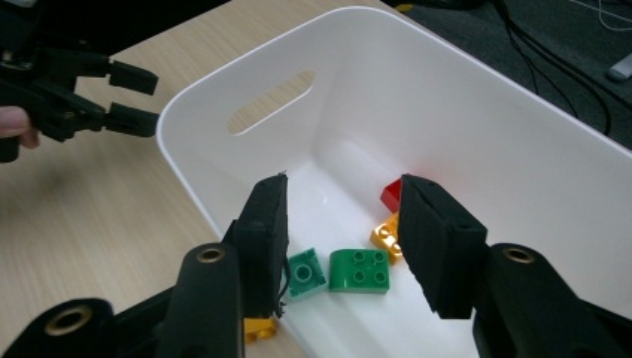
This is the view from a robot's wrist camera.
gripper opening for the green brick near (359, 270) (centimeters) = 4.6
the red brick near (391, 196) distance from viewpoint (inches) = 11.5
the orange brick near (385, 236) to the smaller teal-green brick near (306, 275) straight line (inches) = 2.9
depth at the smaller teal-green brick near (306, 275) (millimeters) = 260
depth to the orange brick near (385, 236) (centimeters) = 27.2
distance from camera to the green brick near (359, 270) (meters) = 0.256
